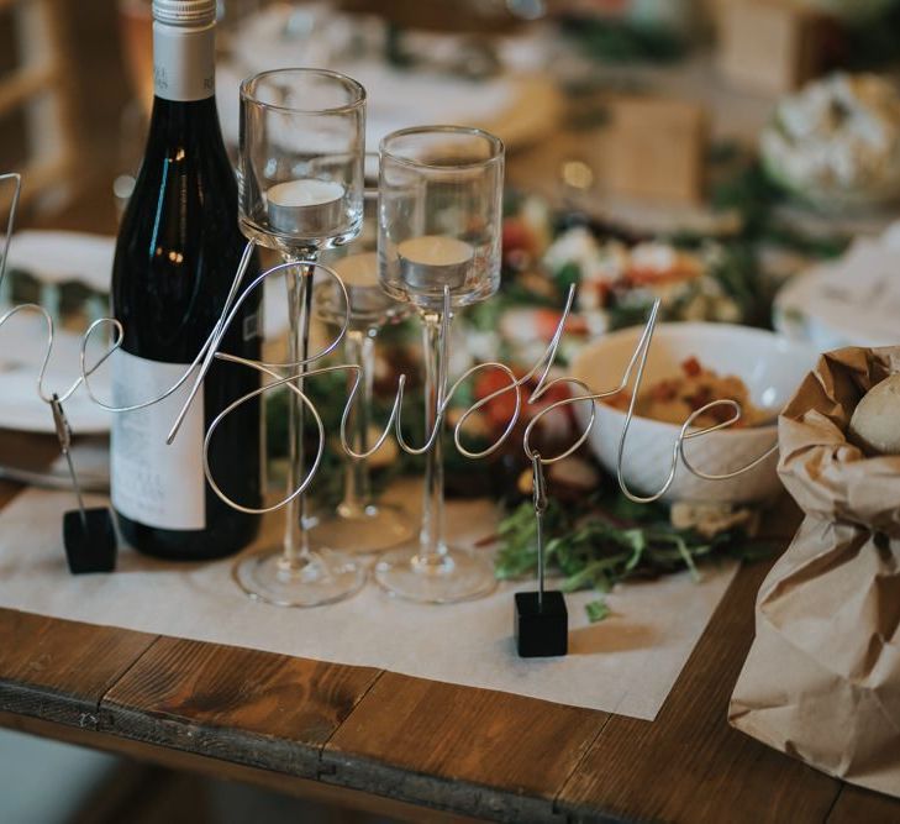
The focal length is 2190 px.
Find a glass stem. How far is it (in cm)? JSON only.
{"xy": [296, 414], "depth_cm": 113.8}
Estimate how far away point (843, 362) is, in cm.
105.1
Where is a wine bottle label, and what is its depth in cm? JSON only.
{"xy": [147, 451], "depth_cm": 114.3}
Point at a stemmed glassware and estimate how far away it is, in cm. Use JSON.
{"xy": [301, 225], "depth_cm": 106.5}
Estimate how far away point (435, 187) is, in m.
1.069
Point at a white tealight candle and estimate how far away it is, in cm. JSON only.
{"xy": [305, 206], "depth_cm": 106.3}
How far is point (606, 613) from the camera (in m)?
1.144
